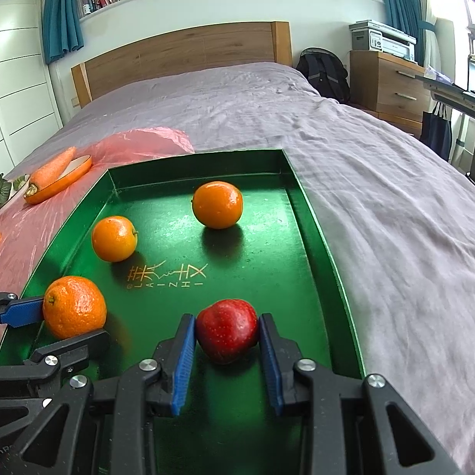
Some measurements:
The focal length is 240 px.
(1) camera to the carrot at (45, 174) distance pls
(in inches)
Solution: 14.0 in
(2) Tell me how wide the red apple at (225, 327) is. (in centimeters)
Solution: 3.1 cm
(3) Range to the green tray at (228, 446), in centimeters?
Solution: 9.0 cm
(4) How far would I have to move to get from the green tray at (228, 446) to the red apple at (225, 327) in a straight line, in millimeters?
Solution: 62 mm
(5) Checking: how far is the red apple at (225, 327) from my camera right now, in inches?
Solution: 4.2 in
